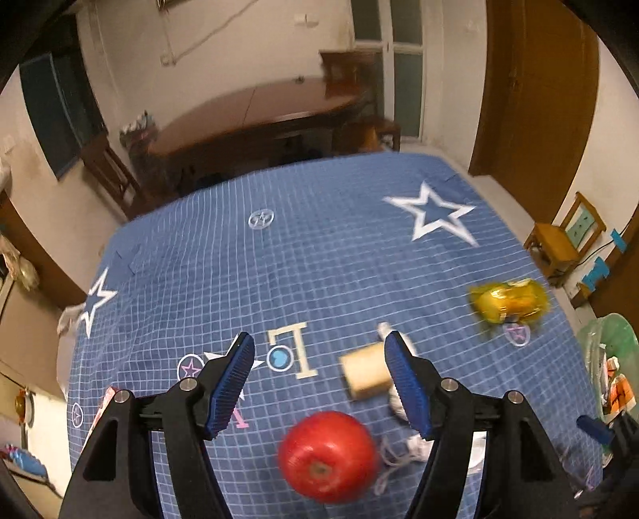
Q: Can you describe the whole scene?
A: A black two-fingered gripper with blue pads reaches over a surface covered with a blue checked cloth with white stars. A red apple, a tan block, a shiny yellow wrapped item and a white cable lie on the cloth. Behind it are a dark wooden table with chairs, a brown door and pale walls.
Q: Which is further off, the blue star tablecloth @ (339, 247) or the tan sponge block @ (365, 371)?
A: Farther: the blue star tablecloth
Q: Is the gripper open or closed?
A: It is open.
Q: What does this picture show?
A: It shows a gripper above a blue checked cloth with an apple and a few other small items on it, in a room with wooden furniture.
Q: How far does the red apple @ (327, 455) lie from the point of view of this shot?
A: That's 12.3 centimetres.
